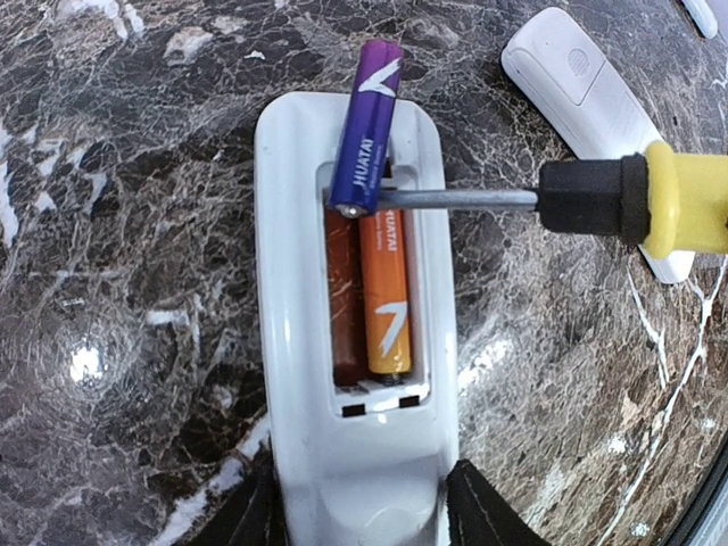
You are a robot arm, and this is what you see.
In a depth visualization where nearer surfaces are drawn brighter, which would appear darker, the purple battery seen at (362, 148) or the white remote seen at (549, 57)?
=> The white remote
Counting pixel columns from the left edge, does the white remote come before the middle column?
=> No
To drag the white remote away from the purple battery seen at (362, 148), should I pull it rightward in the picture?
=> Yes
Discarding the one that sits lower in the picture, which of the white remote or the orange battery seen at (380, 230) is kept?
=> The white remote
